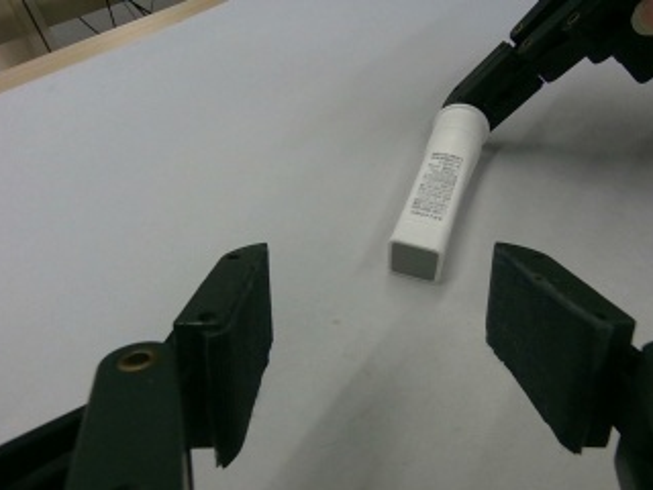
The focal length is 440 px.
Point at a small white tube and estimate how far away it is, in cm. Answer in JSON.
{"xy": [460, 131], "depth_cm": 19.8}
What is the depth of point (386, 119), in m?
0.251
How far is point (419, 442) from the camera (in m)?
0.130
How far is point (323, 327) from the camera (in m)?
0.158
